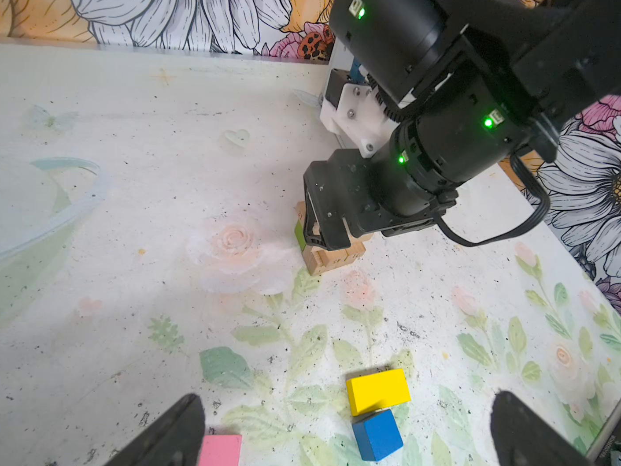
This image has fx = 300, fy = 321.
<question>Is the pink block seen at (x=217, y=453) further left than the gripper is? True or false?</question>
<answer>true</answer>
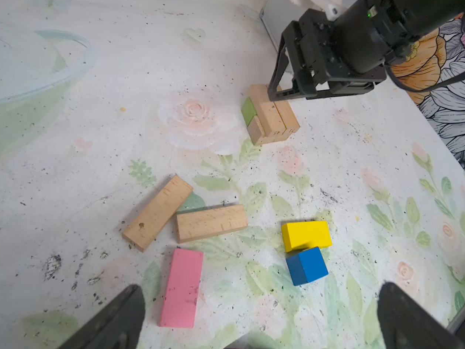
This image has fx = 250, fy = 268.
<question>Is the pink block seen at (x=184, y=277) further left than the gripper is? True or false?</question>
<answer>true</answer>
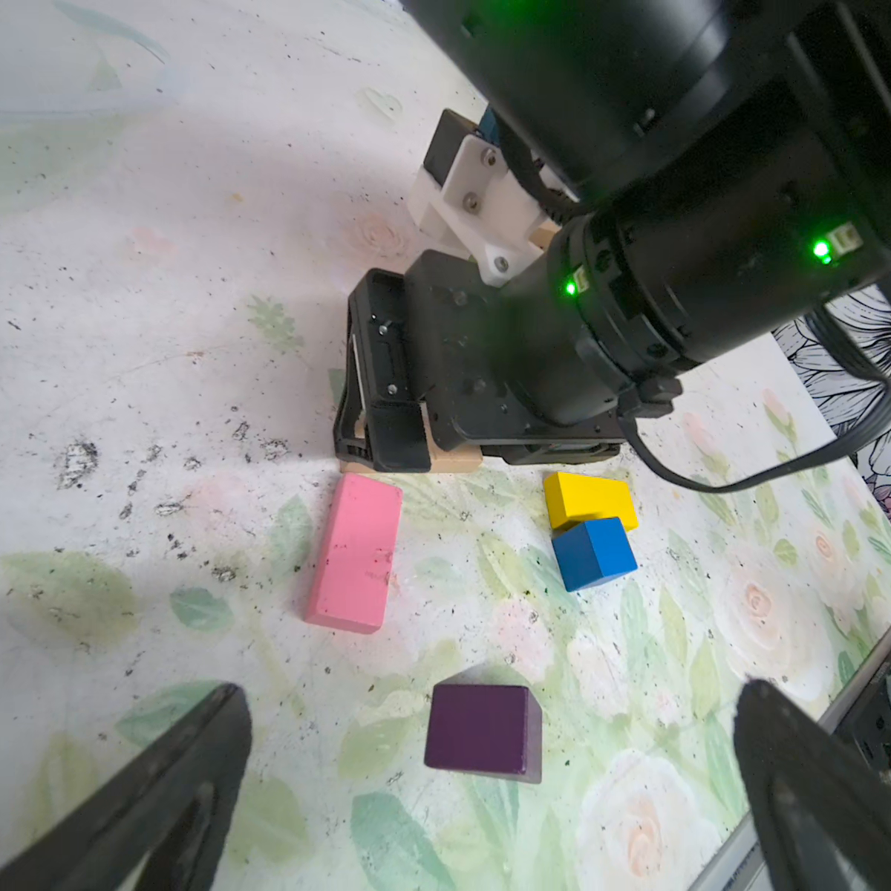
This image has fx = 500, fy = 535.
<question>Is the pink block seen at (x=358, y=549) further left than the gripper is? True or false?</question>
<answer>true</answer>
